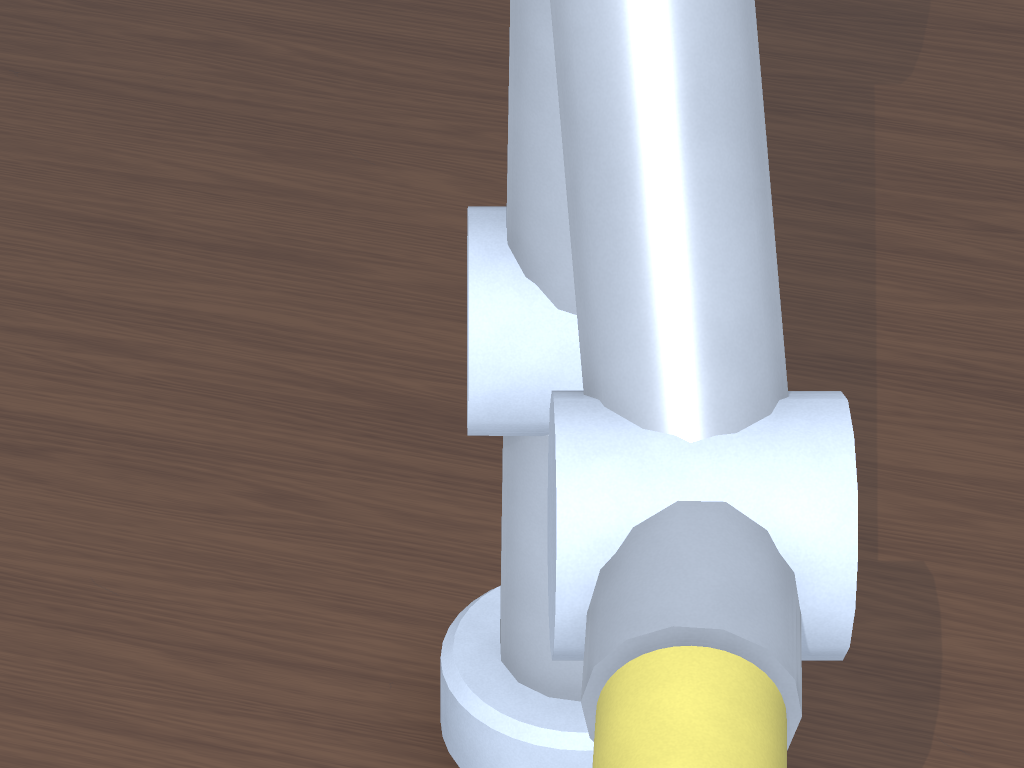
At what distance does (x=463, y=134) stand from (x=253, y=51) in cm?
11.6

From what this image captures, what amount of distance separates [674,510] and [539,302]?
0.542 ft

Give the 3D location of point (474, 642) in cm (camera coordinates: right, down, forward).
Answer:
(-1.2, 8.4, 109.9)

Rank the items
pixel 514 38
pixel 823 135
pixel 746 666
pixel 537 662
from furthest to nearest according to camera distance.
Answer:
pixel 823 135, pixel 537 662, pixel 514 38, pixel 746 666

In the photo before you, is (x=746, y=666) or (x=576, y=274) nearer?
(x=746, y=666)

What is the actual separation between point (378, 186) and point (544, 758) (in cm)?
39.0

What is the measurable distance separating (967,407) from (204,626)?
308mm

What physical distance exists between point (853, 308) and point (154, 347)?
273mm

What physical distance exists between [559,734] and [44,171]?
444 millimetres

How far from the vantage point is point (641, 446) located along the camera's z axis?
0.845 m

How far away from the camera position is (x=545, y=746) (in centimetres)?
106.4

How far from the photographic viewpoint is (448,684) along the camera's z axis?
1.087m

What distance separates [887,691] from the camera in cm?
113.6

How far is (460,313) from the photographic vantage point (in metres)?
1.318

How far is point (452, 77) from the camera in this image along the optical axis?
4.819 ft

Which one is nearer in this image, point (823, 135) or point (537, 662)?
point (537, 662)

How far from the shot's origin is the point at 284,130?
1430 millimetres

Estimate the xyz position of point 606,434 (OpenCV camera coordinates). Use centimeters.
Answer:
(2.4, 1.3, 84.7)

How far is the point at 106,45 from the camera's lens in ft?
4.881

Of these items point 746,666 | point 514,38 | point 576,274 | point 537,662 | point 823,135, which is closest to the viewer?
point 746,666

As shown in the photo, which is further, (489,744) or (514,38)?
(489,744)

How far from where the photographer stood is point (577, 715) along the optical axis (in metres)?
1.070

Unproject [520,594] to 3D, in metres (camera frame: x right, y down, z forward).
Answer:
(0.003, 0.066, 1.062)
